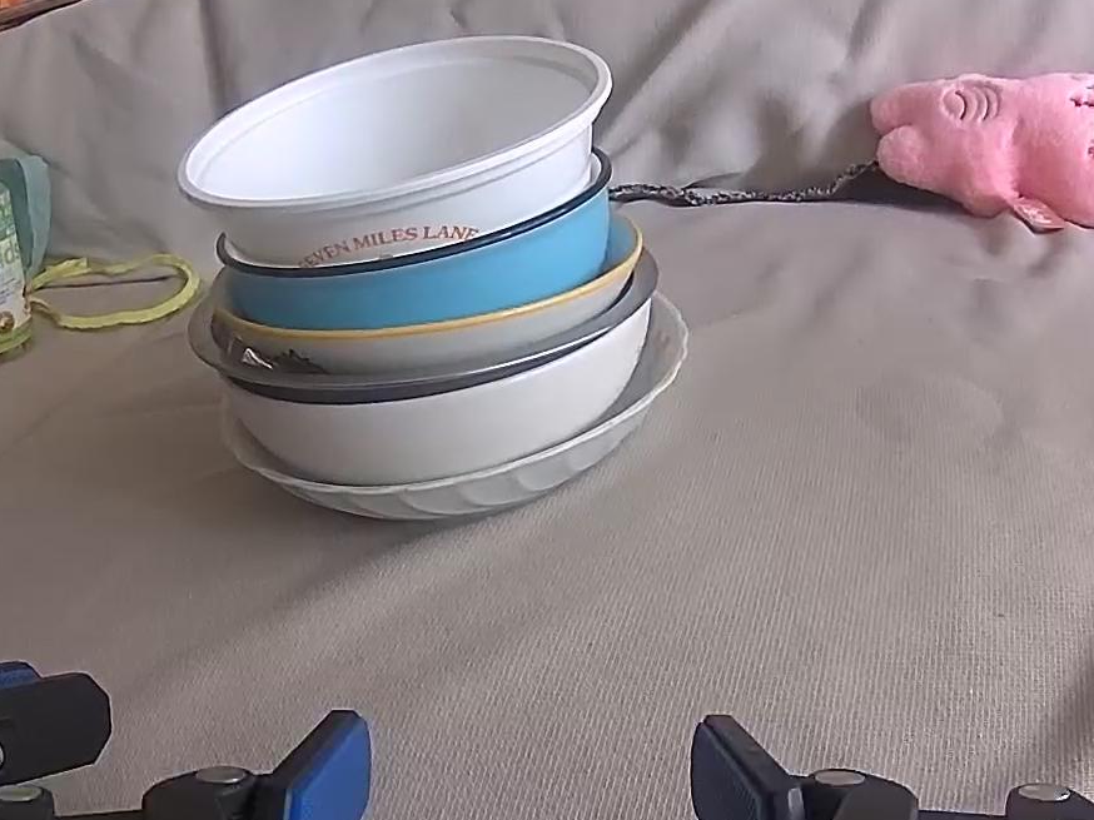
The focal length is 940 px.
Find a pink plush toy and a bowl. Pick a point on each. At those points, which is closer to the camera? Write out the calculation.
Pink plush toy: at (1052, 149), depth ≈ 53.7 cm
Bowl: at (551, 252), depth ≈ 28.6 cm
Compare the depths: 28.6 < 53.7
Answer: bowl
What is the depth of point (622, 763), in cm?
23.0
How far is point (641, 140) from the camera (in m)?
0.682
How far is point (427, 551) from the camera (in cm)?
31.8
